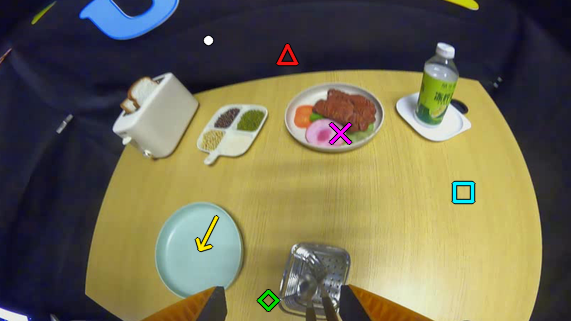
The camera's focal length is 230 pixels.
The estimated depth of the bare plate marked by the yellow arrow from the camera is 38.7 cm.
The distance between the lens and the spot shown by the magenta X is 44.4 cm.
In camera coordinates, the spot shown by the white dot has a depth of 55.0 cm.
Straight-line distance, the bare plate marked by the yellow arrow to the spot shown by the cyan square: 50.0 cm.
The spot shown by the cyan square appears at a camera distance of 31.6 cm.
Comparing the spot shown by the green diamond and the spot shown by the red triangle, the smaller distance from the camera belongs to the spot shown by the green diamond.
